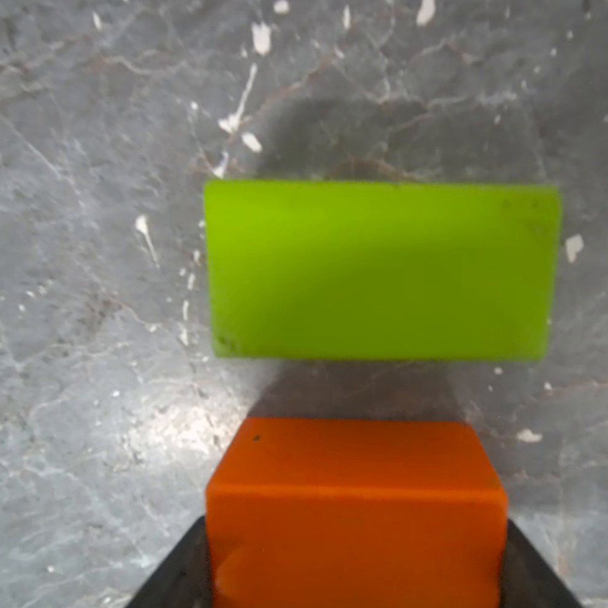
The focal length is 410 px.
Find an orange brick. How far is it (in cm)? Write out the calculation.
Location: (357, 513)
Edge pixels: (206, 518), (505, 524)
Apparent span = √((505 − 206)² + (524 − 518)²) = 299 px
Physical span ≈ 6.0 cm
Distance = focal length × physical span / apparent span = 410 × 6.0 / 299 = 8.2 cm
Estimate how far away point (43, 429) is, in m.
0.108
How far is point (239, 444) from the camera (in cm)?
9.7
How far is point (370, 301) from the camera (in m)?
0.073
